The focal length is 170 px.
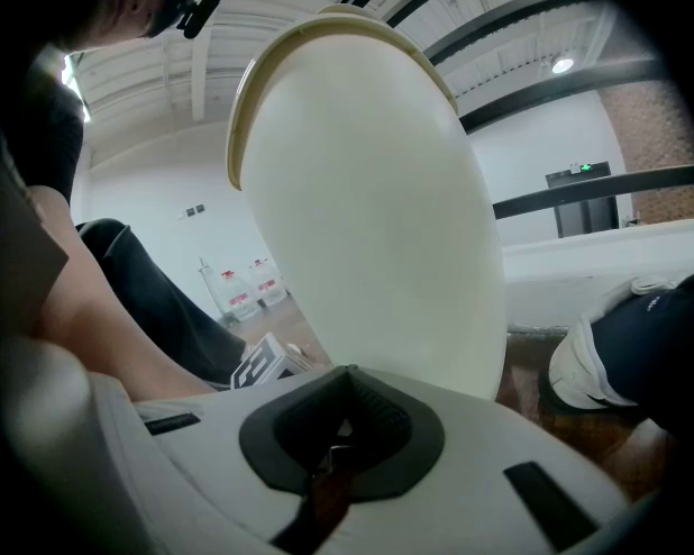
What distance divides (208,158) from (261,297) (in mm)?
2049

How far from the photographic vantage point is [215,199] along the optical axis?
1.733 meters

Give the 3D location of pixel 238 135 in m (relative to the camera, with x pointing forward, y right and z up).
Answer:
(0.112, -0.099, 0.129)

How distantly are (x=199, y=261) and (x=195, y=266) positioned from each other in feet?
0.252

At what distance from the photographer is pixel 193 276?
158.3 centimetres

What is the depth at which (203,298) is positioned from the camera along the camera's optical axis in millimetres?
1626

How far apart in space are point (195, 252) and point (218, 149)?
1.486 meters

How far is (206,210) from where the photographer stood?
1.677 m

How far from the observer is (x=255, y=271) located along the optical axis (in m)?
1.872

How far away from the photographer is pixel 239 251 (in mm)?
1883

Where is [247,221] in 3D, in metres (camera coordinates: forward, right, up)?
(1.948, -1.272, 0.713)

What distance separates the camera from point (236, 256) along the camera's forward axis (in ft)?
6.096

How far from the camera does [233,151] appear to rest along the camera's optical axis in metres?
0.126

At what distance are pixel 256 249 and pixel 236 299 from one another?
2.193 ft

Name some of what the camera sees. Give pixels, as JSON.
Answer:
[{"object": "bin wall", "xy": [372, 217]}]
